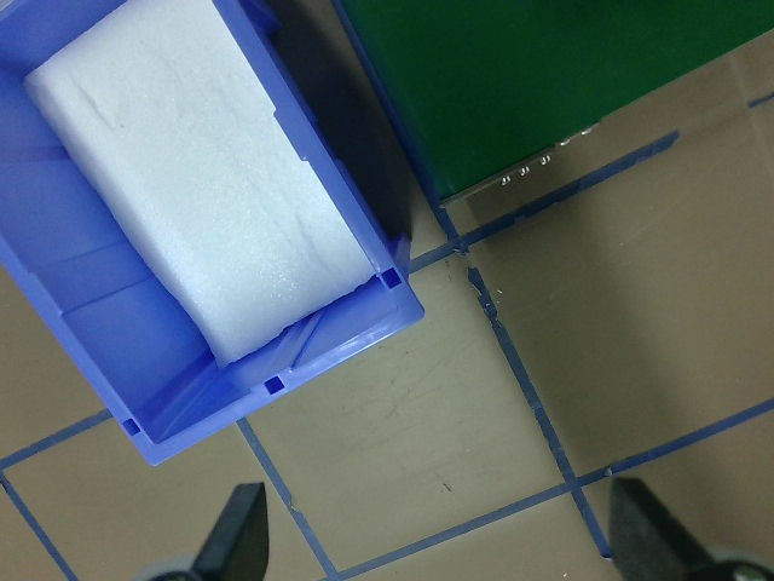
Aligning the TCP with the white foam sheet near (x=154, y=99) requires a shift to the left.
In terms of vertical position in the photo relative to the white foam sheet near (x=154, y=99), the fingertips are further down.
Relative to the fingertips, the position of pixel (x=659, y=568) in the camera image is lower.
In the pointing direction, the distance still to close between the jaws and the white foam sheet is 26.2 cm.
